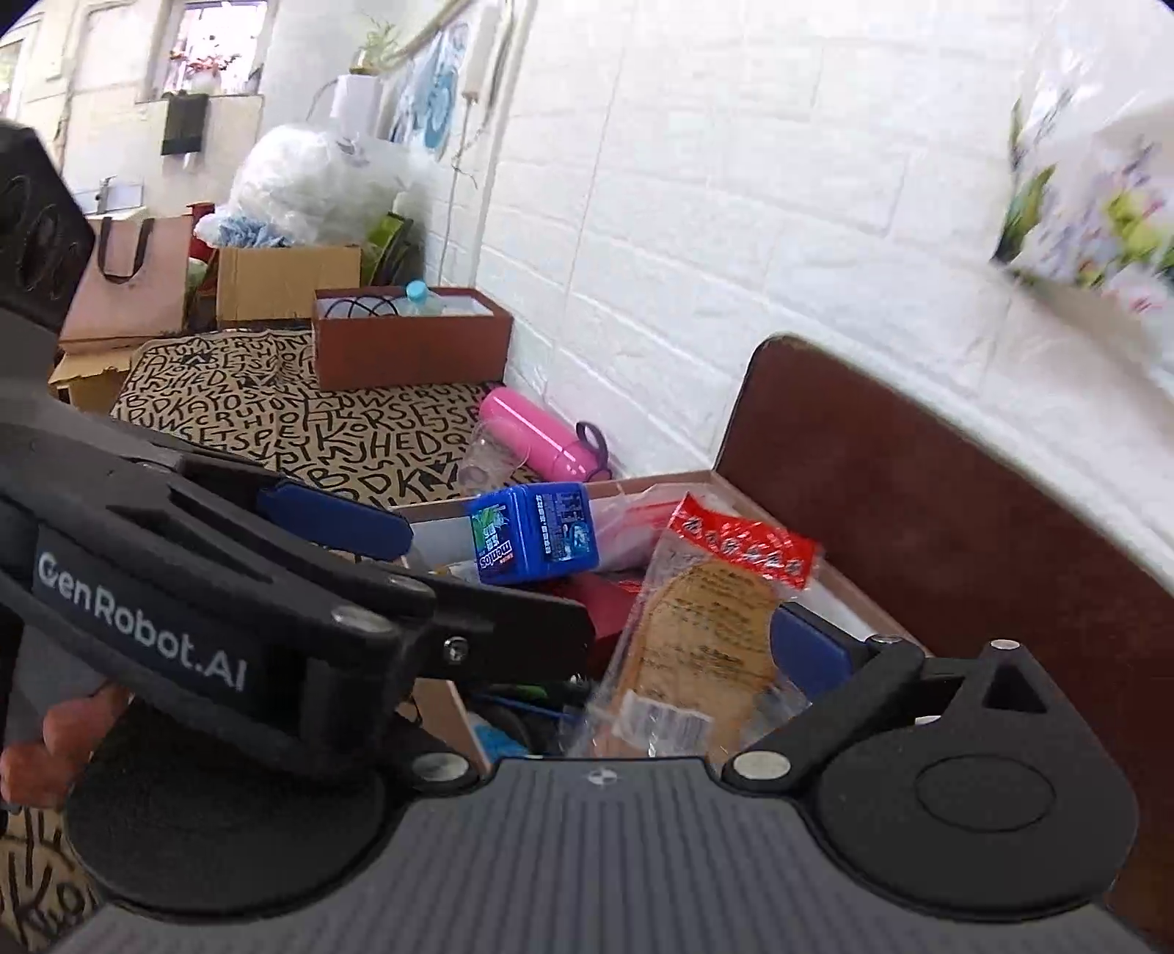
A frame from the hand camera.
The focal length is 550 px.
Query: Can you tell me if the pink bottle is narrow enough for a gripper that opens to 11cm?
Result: Yes
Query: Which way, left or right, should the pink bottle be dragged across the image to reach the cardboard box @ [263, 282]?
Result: left
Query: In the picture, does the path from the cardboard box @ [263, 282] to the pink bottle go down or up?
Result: down
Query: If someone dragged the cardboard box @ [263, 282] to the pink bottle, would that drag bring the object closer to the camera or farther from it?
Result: closer
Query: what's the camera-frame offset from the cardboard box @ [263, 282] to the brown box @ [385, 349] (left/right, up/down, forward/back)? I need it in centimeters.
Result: 39.3 to the right, then 22.6 down, then 21.9 back
